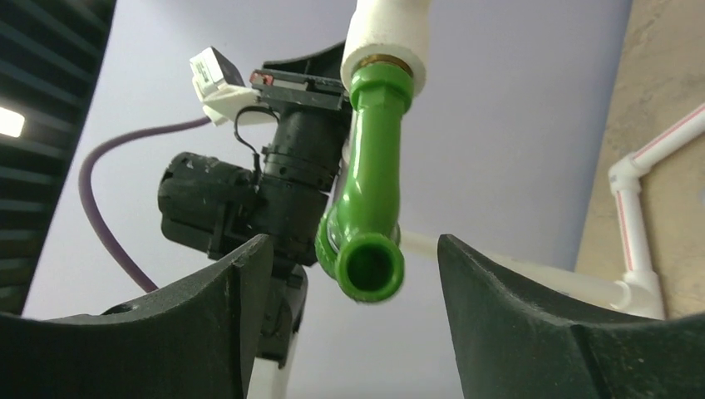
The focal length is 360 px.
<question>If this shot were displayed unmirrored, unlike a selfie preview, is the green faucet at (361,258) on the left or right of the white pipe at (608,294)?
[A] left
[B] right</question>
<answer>[A] left</answer>
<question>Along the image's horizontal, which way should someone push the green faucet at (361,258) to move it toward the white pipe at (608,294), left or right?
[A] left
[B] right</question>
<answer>[B] right</answer>
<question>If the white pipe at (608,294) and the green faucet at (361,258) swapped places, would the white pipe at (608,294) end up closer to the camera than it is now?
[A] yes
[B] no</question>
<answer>[A] yes</answer>
